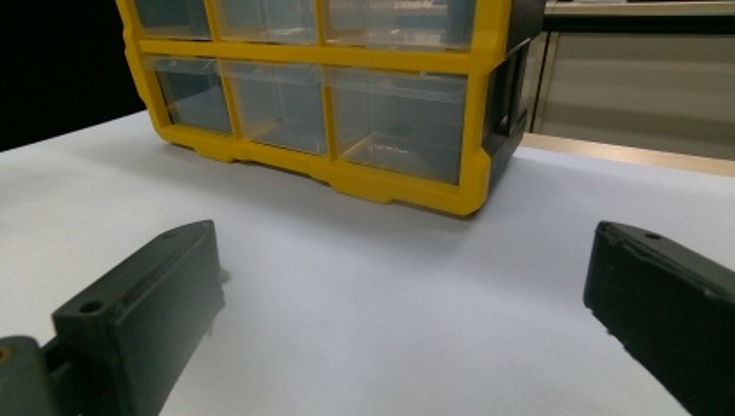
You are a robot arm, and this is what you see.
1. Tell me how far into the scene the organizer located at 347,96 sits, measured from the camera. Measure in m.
about 0.300 m
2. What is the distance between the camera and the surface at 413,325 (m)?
about 0.205 m
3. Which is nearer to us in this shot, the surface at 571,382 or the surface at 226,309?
the surface at 571,382
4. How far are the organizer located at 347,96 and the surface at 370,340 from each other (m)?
about 0.190 m
